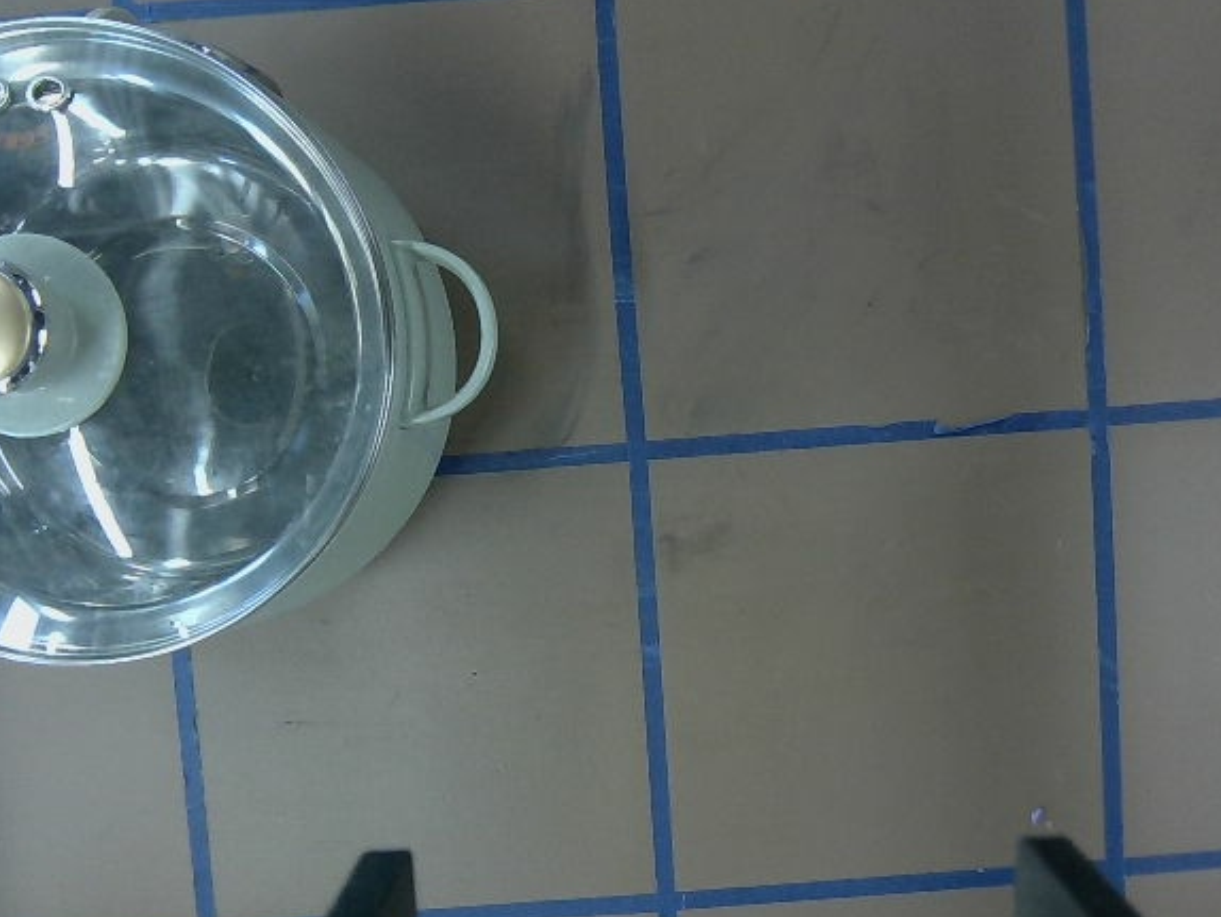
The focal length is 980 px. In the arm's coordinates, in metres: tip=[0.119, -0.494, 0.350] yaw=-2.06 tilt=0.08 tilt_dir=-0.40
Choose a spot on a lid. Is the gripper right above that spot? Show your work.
Lid: at (173, 360)
Spot straight below the gripper: (666, 606)
Error right in the image ≈ -0.218 m
Error up in the image ≈ 0.121 m
Image right, in the arm's axes = (cos(yaw), sin(yaw)) = (cos(-2.06), sin(-2.06)) = (-0.470, -0.883)
Image up, in the arm's axes = (-sin(yaw), cos(yaw)) = (0.883, -0.470)
Move = error right × image right + error up × image up = -0.218 × (-0.470, -0.883) + 0.121 × (0.883, -0.470) = (0.209, 0.136) m
Goal = tip + move = (0.119, -0.494) + (0.209, 0.136) = (0.328, -0.358) m
Distance to move = √(0.209² + 0.136²) = 0.249 m
Lined up (within 0.02 m)? 0.249 ≥ 0.02, so no
